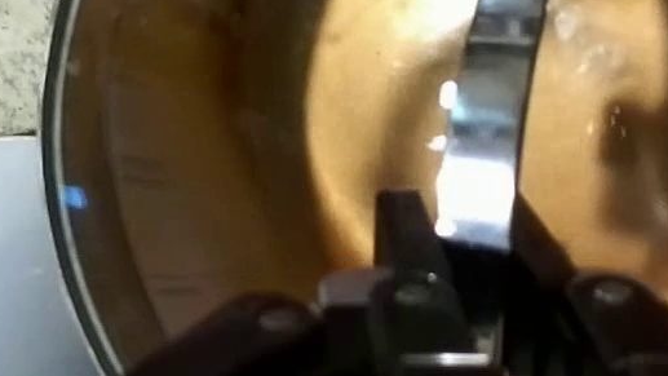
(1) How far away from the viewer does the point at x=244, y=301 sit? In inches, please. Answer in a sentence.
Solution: Relative to the camera, the point at x=244, y=301 sits at a depth of 4.9 inches.
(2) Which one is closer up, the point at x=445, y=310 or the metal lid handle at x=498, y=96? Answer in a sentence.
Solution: Between the point at x=445, y=310 and the metal lid handle at x=498, y=96, the one closer to the camera is the point at x=445, y=310.
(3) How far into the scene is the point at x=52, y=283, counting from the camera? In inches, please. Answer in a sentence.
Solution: The point at x=52, y=283 lies at roughly 15.0 inches from the camera.
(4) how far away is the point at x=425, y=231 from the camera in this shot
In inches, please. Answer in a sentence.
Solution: The estimated depth of the point at x=425, y=231 from the camera is 5.9 inches.
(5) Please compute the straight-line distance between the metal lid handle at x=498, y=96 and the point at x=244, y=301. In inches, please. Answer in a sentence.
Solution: Measured in 3D, the distance from the metal lid handle at x=498, y=96 to the point at x=244, y=301 is 2.3 inches.
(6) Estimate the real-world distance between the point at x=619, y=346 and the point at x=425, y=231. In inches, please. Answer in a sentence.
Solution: The distance separating the point at x=619, y=346 and the point at x=425, y=231 is roughly 1.6 inches.
